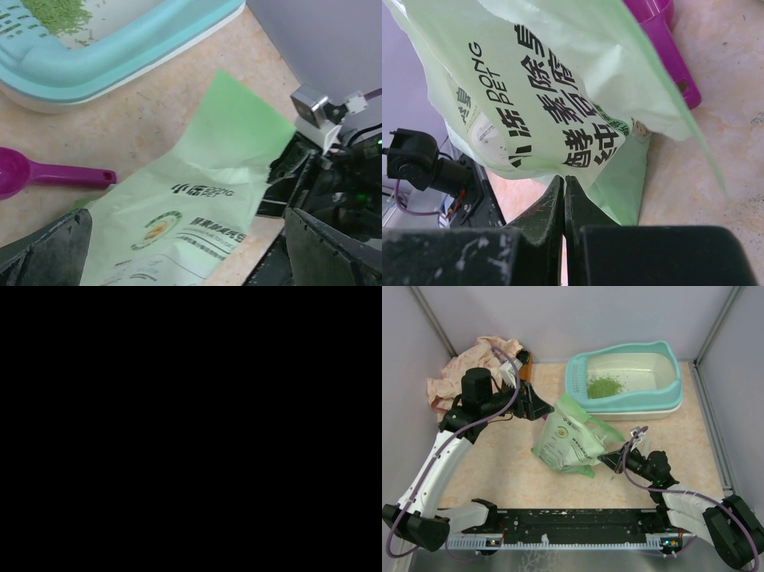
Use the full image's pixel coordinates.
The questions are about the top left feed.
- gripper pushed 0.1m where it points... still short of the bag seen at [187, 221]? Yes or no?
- No
